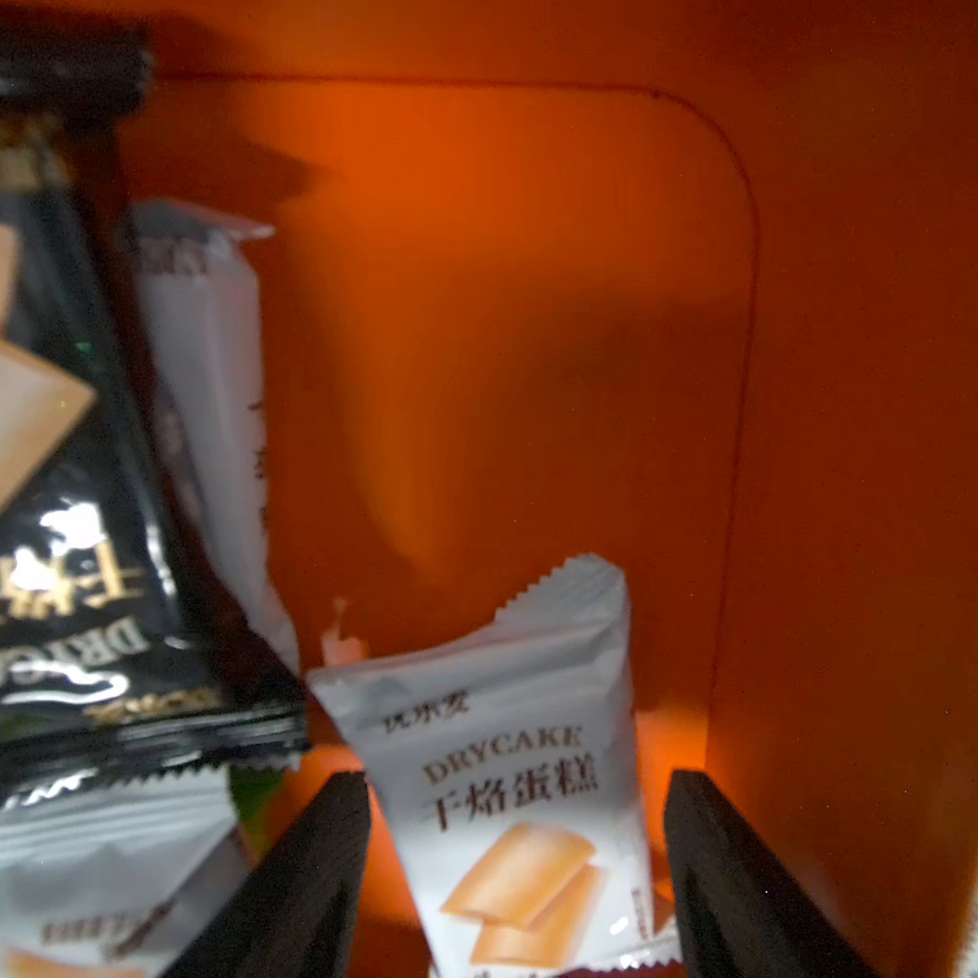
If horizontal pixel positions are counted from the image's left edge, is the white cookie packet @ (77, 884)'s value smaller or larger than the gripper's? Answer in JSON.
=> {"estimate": "smaller"}
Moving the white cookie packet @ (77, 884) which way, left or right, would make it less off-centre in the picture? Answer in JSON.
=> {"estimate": "right"}
